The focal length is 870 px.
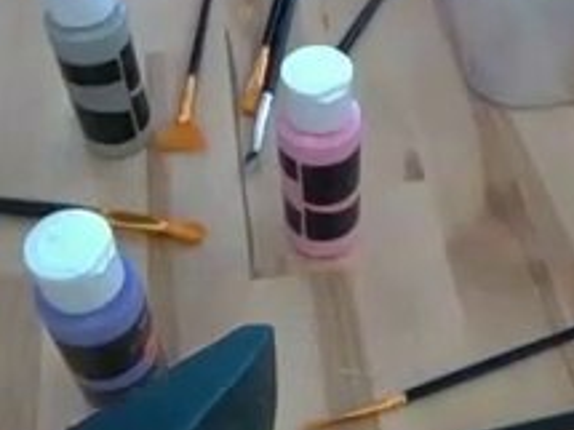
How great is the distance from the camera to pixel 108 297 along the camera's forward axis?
286mm

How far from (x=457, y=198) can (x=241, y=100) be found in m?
0.125

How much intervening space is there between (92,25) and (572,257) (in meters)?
0.231

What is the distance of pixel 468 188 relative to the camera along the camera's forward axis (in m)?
0.411

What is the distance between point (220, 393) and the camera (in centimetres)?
8.5

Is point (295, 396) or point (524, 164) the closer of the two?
point (295, 396)

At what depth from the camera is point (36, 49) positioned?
1.595 feet

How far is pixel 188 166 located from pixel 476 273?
14.8cm

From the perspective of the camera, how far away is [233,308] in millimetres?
378

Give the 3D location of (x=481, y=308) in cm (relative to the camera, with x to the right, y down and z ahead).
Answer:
(8.5, 4.0, 36.9)

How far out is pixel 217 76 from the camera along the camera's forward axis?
46.7 centimetres

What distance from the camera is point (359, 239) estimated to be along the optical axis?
0.396 m

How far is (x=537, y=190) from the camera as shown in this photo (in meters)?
0.407

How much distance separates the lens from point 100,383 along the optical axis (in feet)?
1.049

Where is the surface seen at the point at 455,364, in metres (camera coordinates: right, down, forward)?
(0.070, 0.062, 0.353)

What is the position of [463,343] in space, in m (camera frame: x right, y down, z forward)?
(0.075, 0.054, 0.359)

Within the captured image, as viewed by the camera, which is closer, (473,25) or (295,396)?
(295,396)

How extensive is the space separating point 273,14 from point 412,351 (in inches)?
8.61

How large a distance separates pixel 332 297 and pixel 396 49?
0.164 meters

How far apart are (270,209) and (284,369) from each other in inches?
3.30
